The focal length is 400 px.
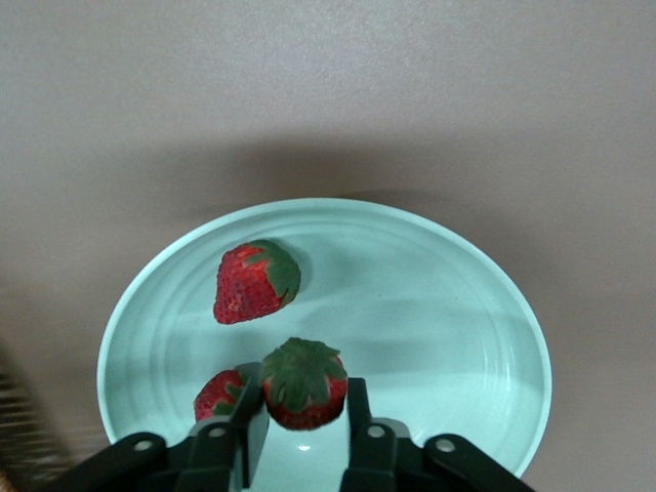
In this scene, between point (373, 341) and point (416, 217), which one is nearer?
point (416, 217)

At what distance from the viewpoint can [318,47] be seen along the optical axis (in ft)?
0.487

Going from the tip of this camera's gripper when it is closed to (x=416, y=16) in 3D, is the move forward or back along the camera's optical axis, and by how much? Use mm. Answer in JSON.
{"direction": "back", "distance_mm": 19}

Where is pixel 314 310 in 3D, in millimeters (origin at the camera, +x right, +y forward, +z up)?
(-8, 182, -27)

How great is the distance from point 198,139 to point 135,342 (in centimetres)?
9.4

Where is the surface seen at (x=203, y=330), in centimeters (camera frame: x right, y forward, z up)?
(-6.0, 18.5, -3.7)

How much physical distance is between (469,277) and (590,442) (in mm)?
132

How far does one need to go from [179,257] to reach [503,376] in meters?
0.154

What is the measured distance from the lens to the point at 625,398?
0.667ft

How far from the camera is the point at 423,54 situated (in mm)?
149

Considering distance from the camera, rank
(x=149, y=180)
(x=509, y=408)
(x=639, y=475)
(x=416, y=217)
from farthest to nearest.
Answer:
1. (x=639, y=475)
2. (x=509, y=408)
3. (x=149, y=180)
4. (x=416, y=217)

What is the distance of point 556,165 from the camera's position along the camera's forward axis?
163 mm

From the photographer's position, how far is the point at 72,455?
216 millimetres

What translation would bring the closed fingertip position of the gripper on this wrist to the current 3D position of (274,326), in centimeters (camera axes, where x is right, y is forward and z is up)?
(-1.6, 2.1, 2.7)

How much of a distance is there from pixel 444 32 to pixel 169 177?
0.401ft

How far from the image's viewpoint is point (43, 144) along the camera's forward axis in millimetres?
161

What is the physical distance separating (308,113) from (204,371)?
13.0cm

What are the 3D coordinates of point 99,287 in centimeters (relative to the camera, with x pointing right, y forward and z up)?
(-10.7, 18.3, -1.7)

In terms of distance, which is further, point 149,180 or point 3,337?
point 3,337

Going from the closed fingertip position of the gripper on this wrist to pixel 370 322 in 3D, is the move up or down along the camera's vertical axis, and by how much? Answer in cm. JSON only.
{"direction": "up", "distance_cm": 2.9}

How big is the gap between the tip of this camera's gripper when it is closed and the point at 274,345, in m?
0.034

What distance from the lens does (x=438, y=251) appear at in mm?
163

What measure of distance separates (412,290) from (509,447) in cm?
9.2

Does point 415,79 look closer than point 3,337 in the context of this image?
Yes

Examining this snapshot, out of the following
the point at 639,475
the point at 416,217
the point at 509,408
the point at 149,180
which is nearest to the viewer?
the point at 416,217

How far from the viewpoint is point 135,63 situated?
151 millimetres

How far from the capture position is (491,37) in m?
0.147
